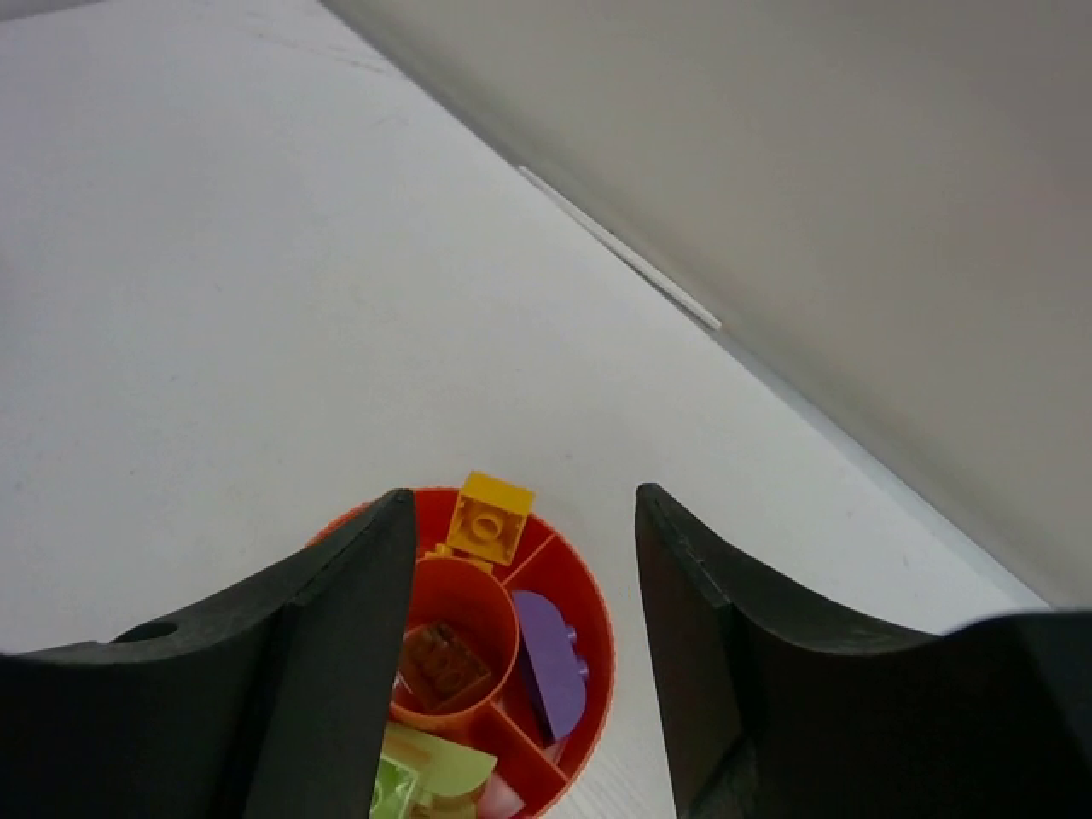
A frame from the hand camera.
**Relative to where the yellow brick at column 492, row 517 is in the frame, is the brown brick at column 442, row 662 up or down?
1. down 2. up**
1

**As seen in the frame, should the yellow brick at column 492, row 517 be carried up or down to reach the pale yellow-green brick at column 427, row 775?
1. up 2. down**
2

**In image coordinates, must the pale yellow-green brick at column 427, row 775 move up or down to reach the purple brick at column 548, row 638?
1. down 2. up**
2

